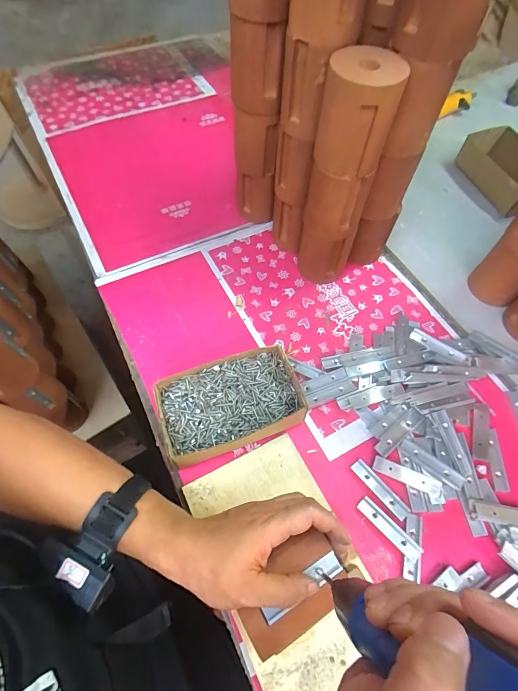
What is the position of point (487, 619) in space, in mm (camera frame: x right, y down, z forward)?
(100, 120, 156)

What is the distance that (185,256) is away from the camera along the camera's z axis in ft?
1.996

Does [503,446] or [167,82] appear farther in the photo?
[167,82]

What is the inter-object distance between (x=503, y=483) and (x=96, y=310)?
128.1 centimetres

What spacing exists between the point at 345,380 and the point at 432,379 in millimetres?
113

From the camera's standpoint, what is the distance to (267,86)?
0.452 m

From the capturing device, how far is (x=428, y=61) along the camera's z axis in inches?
13.94

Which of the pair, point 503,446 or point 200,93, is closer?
point 503,446

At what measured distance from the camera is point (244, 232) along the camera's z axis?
0.634 m

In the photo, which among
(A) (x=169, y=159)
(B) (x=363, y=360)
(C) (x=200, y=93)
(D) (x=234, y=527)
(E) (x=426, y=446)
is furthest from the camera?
(C) (x=200, y=93)

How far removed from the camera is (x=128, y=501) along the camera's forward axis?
320 millimetres

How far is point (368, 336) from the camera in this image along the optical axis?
53.9 cm

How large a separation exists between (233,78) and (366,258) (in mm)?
325

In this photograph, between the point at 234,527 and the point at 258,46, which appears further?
the point at 258,46

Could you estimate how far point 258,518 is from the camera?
318 millimetres

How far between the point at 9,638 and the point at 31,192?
1.718m

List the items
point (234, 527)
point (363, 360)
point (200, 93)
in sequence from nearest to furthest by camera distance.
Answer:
1. point (234, 527)
2. point (363, 360)
3. point (200, 93)

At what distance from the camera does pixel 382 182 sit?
0.470 metres

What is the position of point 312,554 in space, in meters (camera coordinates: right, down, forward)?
(0.049, 0.193, 0.326)

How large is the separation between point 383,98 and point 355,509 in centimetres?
44.2

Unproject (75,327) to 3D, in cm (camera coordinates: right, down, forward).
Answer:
(-43.6, -4.3, 84.3)

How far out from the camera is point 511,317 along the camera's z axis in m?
0.520

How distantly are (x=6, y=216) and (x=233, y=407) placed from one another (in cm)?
156.2
